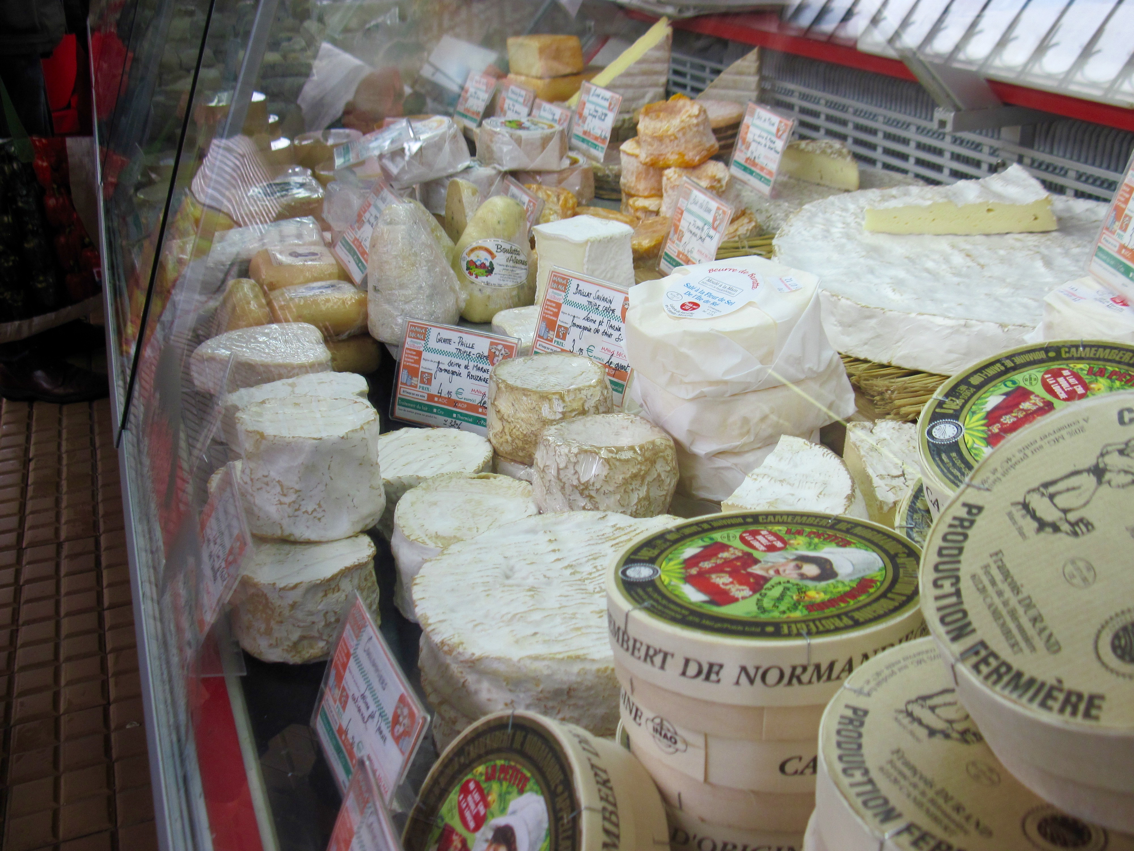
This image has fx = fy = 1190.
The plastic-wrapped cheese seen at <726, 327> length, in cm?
10
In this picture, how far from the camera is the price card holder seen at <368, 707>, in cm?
45
